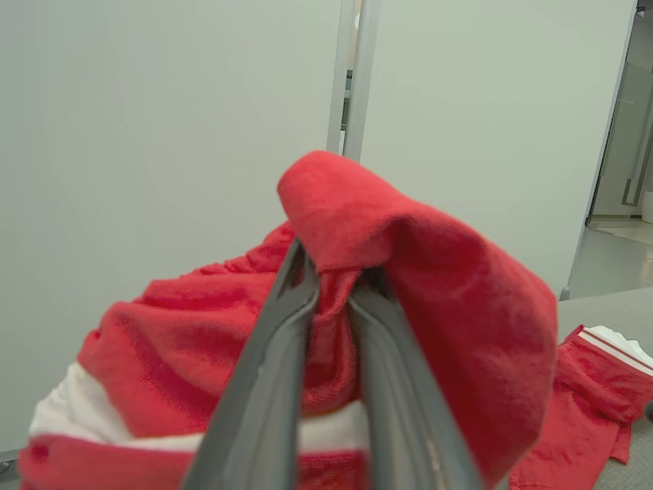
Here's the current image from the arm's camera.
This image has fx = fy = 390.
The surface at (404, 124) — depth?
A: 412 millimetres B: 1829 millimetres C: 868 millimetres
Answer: C
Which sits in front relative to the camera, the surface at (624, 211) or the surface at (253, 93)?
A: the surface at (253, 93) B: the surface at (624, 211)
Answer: A
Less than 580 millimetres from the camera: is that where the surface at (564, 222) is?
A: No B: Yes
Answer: A
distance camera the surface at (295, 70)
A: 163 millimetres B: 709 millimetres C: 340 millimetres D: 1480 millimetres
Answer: B
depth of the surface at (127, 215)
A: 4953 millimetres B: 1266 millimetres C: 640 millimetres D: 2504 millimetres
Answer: C
